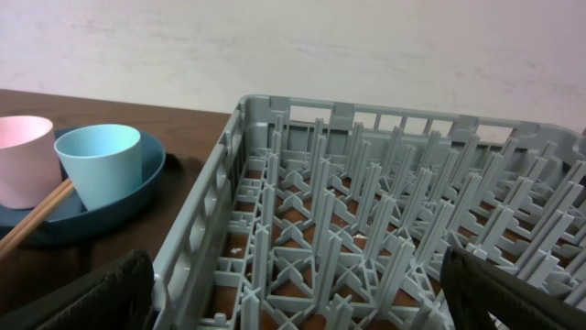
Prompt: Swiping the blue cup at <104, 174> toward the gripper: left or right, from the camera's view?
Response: right

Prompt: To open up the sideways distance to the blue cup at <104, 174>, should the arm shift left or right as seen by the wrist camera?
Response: right

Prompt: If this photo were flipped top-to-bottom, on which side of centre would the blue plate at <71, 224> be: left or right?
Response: left

